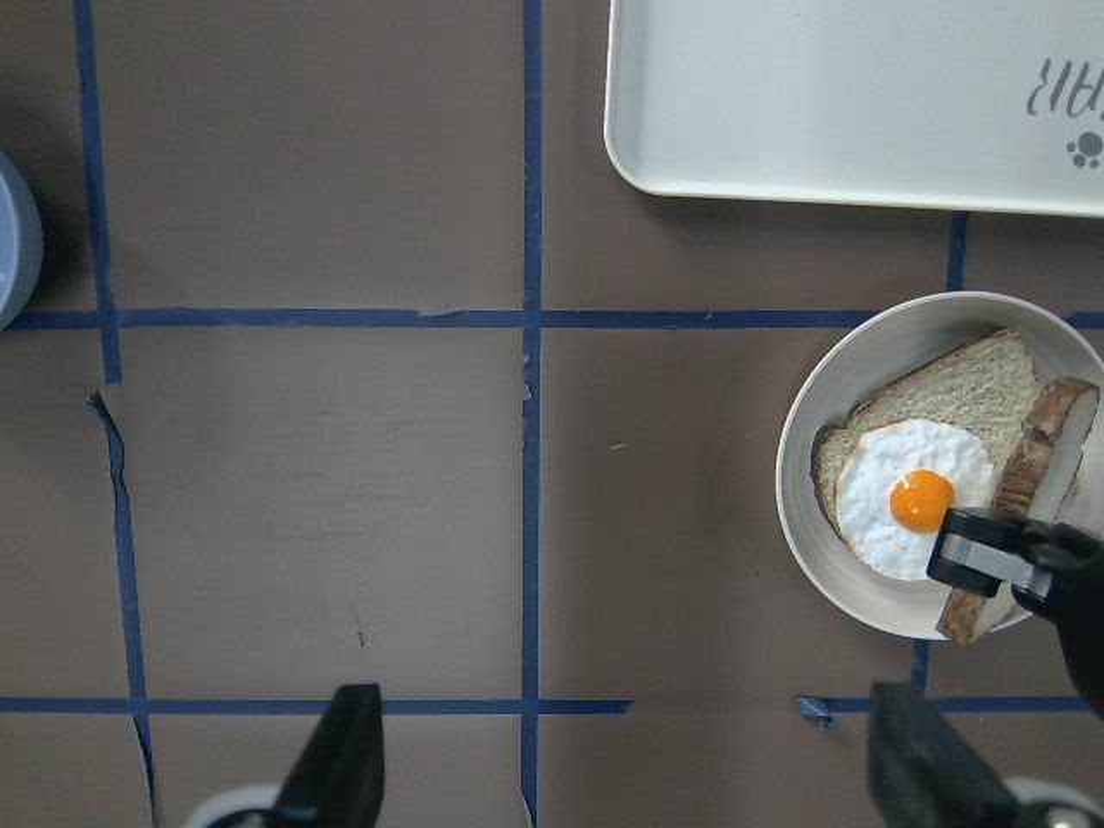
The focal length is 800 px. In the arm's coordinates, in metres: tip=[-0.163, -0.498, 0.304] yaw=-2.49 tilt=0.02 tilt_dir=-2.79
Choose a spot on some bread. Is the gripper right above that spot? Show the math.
Bread: at (1041, 470)
Where the gripper would land: (572, 452)
Gap right in the picture ≈ 0.212 m
Gap up in the picture ≈ 0.004 m
Picture right, in the arm's axes = (cos(yaw), sin(yaw)) = (cos(-2.49), sin(-2.49)) = (-0.795, -0.606)
Picture up, in the arm's axes = (-sin(yaw), cos(yaw)) = (0.606, -0.795)
Move = gap right × picture right + gap up × picture up = 0.212 × (-0.795, -0.606) + 0.004 × (0.606, -0.795) = (-0.166, -0.132) m
Target = tip + move = (-0.163, -0.498) + (-0.166, -0.132) = (-0.329, -0.630) m
Length of the move = √((-0.166)² + (-0.132)²) = 0.212 m
Lined up (within 0.02 m)? 0.212 ≥ 0.02, so no
